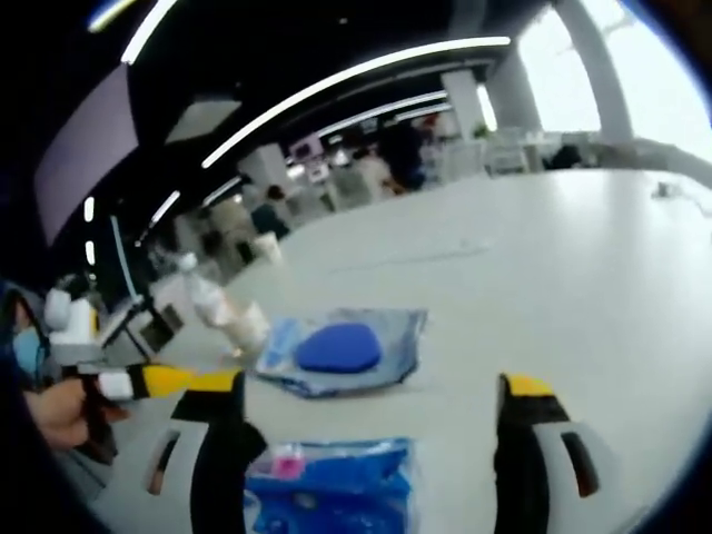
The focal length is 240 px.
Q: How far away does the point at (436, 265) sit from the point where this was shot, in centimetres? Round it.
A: 38 cm
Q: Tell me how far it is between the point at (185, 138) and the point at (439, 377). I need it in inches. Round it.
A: 153 in
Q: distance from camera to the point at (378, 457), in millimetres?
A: 143 mm
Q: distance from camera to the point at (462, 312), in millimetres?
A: 269 mm
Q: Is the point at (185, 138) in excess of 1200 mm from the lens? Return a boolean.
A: true
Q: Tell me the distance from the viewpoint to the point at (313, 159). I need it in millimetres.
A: 3148 mm
